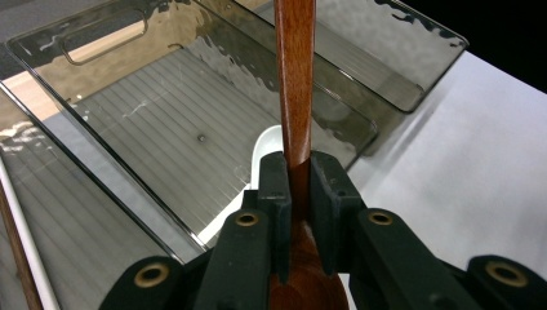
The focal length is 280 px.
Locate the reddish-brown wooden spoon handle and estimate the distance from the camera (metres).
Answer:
(296,78), 0.088 metres

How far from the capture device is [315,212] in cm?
8.9

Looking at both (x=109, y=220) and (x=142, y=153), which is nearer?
(x=109, y=220)

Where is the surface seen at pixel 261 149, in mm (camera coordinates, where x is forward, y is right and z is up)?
(261, -10, 5)

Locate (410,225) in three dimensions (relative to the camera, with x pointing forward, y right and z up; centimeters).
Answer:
(26.1, 13.1, -6.7)

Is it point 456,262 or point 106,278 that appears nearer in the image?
point 106,278

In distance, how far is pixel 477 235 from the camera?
0.265m

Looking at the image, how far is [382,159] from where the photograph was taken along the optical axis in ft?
0.966

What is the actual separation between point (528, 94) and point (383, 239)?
465 millimetres

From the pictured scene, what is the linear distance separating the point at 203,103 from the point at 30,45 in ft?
0.485

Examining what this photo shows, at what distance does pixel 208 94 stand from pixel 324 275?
0.844 feet

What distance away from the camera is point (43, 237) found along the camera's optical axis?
21.5 cm

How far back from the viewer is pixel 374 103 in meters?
0.236

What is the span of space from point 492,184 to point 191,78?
0.349m

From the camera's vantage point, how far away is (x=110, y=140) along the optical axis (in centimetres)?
26.5

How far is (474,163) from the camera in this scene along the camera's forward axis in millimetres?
308

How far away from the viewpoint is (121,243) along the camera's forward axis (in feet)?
0.721

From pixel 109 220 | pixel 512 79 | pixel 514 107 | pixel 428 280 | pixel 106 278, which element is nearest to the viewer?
pixel 428 280
